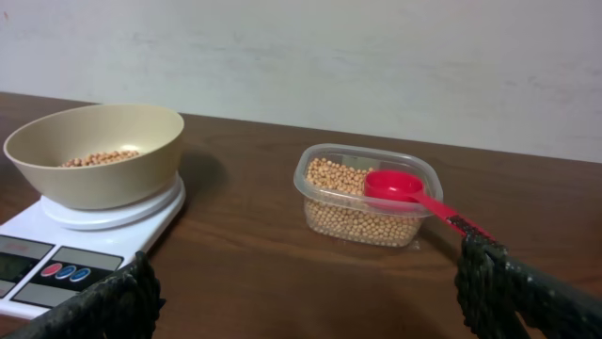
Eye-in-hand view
> How far away along the pointing direction is the white scale at (66,246) from the gripper fingertips? Reply in plain English.
The fingertips would draw level with the white scale at (66,246) after a forward move of 16.1 centimetres.
> Would you say the white scale at (66,246) is left or right of the gripper? Reply in plain English.
Measured against the claw, the white scale at (66,246) lies left.
